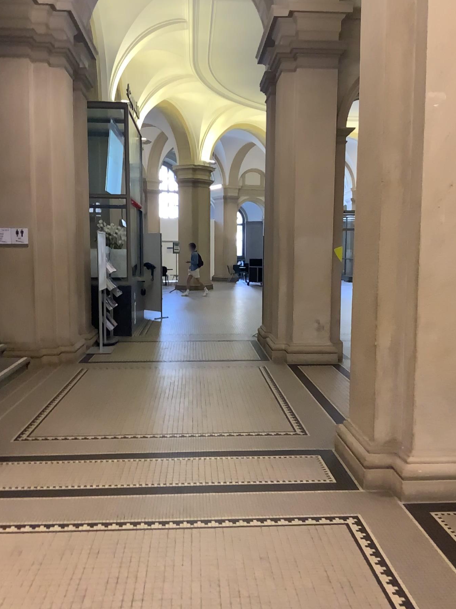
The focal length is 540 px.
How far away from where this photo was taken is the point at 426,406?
3475mm

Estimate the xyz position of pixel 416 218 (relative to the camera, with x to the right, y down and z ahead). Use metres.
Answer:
(1.18, -0.53, 3.38)

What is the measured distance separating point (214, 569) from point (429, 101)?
2.89m

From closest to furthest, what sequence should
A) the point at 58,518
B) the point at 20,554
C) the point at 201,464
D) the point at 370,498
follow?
the point at 20,554, the point at 58,518, the point at 370,498, the point at 201,464

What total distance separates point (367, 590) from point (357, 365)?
1.78 meters

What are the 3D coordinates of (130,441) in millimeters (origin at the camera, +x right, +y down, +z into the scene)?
(-778, 1093, 4347)

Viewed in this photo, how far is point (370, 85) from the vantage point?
366cm

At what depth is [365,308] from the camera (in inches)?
150

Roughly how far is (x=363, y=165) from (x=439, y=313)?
115 cm

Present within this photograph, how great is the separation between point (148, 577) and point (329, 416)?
2624 millimetres

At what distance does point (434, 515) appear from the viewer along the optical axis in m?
3.22

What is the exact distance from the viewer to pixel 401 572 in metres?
2.63

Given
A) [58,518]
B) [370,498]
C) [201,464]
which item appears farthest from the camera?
[201,464]

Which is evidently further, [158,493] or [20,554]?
[158,493]

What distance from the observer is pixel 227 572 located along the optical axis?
2.64 metres

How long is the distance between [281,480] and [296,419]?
4.06 ft

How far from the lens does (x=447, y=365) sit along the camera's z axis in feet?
11.0

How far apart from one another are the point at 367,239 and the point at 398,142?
64 centimetres

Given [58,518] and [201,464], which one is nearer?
[58,518]

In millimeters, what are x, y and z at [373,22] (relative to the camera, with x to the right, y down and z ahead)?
(974, -1891, 3621)

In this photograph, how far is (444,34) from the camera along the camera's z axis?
10.6 feet

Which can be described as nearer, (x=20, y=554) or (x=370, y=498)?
(x=20, y=554)

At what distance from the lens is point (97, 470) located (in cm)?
383
